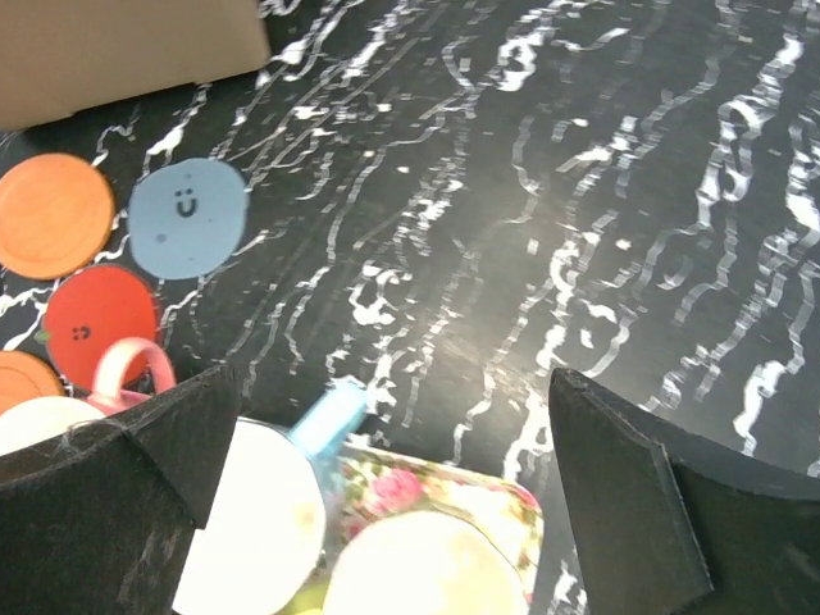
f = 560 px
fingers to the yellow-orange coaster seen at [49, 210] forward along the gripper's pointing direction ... 22.0 cm
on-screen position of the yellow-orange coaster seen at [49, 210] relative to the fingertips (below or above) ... above
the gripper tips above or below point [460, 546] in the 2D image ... above
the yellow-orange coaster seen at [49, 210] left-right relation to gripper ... left
